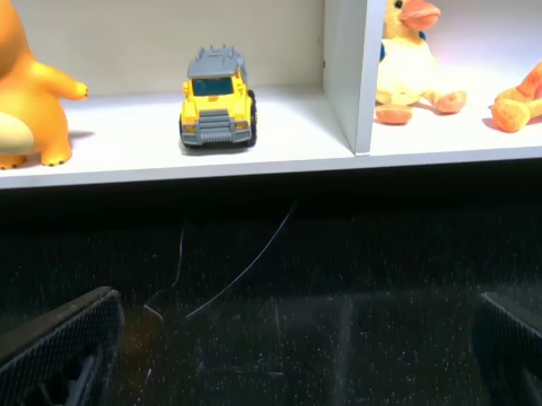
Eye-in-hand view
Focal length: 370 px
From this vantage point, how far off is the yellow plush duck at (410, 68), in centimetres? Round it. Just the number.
35
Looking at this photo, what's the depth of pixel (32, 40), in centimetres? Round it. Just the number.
41
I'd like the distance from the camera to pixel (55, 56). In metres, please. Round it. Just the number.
0.43
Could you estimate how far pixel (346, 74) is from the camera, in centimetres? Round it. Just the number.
31
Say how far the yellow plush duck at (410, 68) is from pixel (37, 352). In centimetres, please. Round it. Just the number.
37
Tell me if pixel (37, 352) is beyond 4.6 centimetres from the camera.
yes
